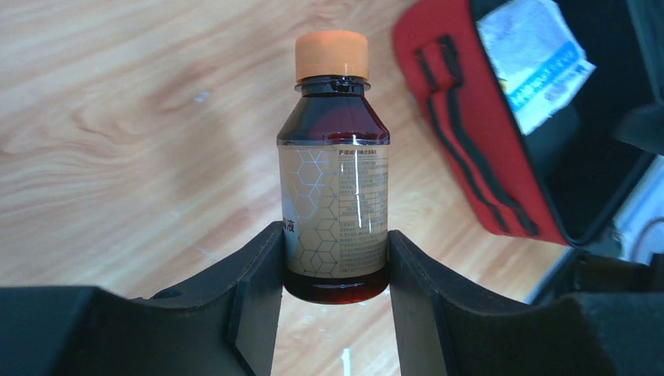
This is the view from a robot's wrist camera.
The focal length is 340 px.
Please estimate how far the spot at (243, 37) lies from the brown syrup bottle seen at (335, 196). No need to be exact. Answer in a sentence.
In the real scene, the spot at (243, 37) and the brown syrup bottle seen at (335, 196) are separated by 7 inches, point to point.

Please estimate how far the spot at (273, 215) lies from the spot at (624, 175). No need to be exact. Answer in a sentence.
In the real scene, the spot at (273, 215) and the spot at (624, 175) are separated by 14 inches, point to point.

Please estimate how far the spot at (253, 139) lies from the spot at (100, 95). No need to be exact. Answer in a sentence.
In the real scene, the spot at (253, 139) and the spot at (100, 95) are separated by 4 inches, point to point.

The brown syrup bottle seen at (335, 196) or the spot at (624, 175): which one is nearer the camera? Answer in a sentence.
Depth-wise, of the brown syrup bottle seen at (335, 196) and the spot at (624, 175), the nearer is the brown syrup bottle seen at (335, 196).

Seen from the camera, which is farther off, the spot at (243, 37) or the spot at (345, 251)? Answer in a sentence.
When the spot at (243, 37) and the spot at (345, 251) are compared by camera distance, the farther is the spot at (243, 37).

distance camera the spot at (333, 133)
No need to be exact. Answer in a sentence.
From the lens, the spot at (333, 133) is about 5 inches away.

